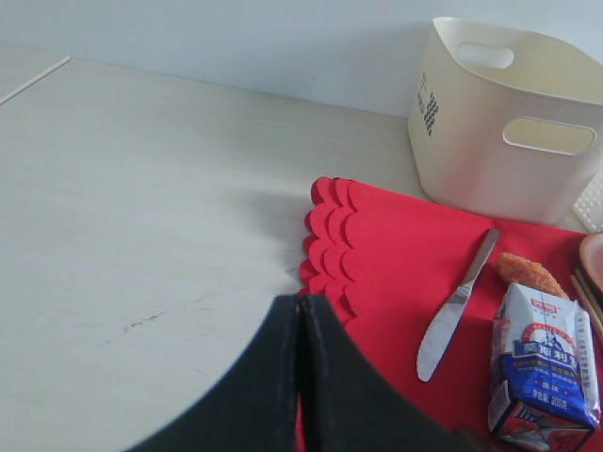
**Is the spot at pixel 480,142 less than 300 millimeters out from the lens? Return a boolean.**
false

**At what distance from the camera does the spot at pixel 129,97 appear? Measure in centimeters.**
Roughly 60 centimeters.

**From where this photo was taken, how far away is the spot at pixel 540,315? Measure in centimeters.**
Approximately 30 centimeters.

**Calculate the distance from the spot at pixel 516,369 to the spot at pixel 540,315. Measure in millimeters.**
The distance is about 44 millimeters.

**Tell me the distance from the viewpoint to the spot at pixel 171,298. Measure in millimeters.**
About 349 millimeters.

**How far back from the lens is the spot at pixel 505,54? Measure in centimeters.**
The depth is 62 centimeters.

